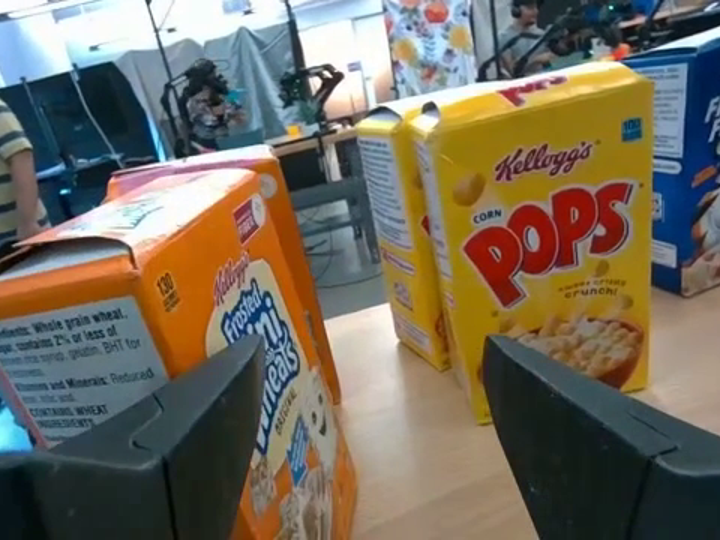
<question>Keeping the gripper fixed, which way in the image must the orange box at x=254, y=158 be moved to line up with it: left or right?
Options: right | left</question>
<answer>right</answer>
<question>If the goal is to widen the gap to the orange box at x=254, y=158, should the gripper travel up or down in the image?
Options: up | down</question>
<answer>down</answer>
